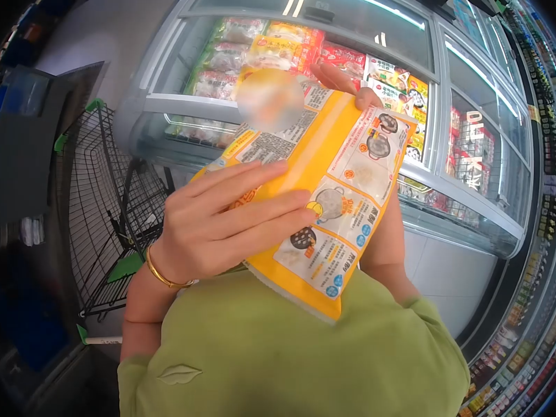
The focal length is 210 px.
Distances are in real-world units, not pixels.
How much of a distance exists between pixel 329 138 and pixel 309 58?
69.9 centimetres

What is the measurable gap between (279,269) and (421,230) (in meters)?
0.710

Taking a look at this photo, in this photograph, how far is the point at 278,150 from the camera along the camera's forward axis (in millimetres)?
183

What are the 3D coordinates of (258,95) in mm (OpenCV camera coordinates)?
(-57, -323, 545)

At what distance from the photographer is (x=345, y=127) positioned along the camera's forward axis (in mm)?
189

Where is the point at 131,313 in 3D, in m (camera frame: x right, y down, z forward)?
(-0.204, 0.143, 0.216)

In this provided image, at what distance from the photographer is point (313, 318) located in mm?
146

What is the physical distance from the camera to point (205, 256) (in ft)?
0.421

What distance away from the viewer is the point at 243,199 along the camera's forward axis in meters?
0.165

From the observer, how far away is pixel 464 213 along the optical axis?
833 mm

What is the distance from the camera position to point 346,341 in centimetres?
13.4

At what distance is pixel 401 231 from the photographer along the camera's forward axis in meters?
0.302

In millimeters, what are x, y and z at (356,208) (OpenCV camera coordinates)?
(64, 0, 166)

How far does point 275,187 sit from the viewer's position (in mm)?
167

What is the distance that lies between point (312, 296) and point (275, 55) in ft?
2.644
